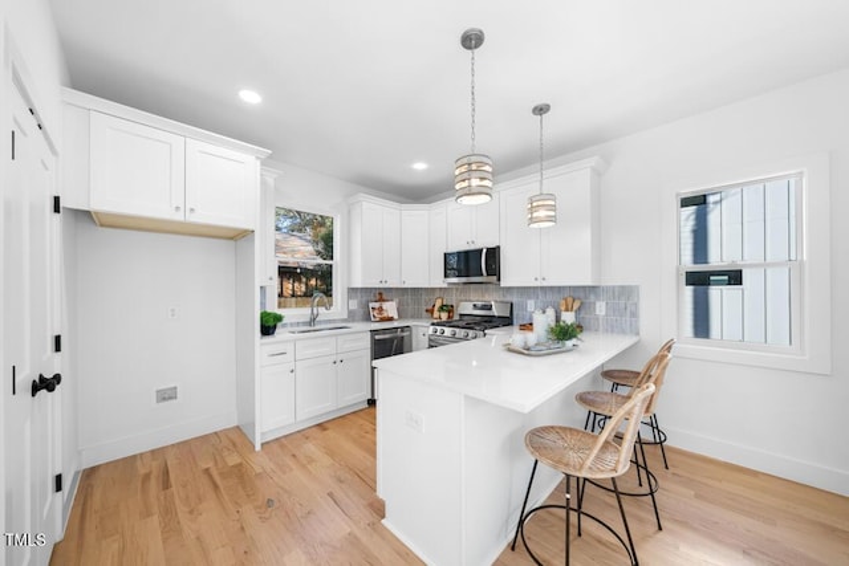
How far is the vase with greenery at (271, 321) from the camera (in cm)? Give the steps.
Opposite edges: (268, 310), (268, 336)
True size: about 23.7 cm
Apparent size = 336 - 310 = 26 px
Focal length: about 330 px
Distance from the camera = focal length * true size / apparent size = 330 * 23.7 / 26 = 300.8 cm
